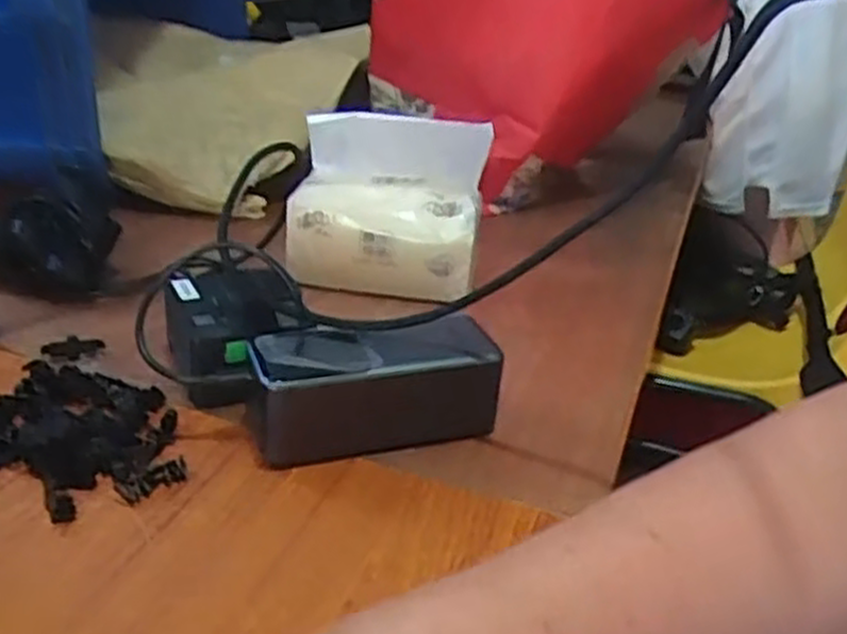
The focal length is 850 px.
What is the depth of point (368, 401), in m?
0.429
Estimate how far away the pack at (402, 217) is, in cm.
61.1
